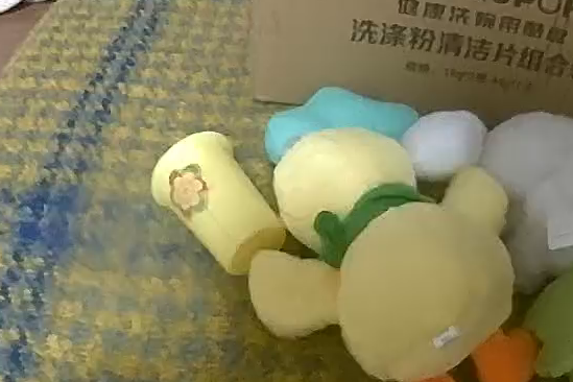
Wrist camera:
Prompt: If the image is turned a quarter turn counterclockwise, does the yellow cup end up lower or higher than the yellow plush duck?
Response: lower

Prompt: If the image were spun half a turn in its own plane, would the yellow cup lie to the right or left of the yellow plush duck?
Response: right

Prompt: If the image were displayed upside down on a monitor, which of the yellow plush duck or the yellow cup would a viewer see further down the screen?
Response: the yellow cup

